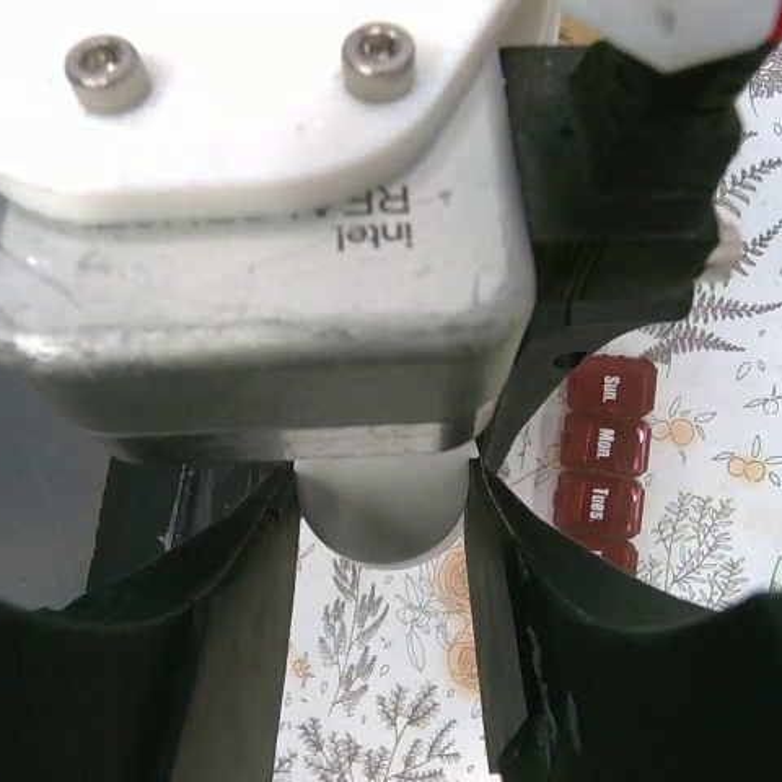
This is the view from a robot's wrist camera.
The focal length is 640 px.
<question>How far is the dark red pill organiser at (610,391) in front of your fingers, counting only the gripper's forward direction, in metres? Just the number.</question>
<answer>0.115</answer>
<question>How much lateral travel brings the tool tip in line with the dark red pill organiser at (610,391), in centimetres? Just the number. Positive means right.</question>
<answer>10.4</answer>
